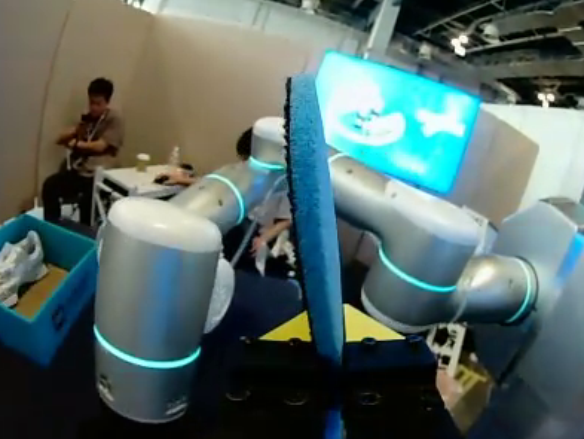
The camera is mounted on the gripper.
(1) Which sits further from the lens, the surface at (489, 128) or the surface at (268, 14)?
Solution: surface at (268, 14)
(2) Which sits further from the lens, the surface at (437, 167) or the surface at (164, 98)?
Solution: surface at (164, 98)
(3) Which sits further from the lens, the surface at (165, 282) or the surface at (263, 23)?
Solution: surface at (263, 23)
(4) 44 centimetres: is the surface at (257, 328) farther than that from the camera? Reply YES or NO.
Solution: YES
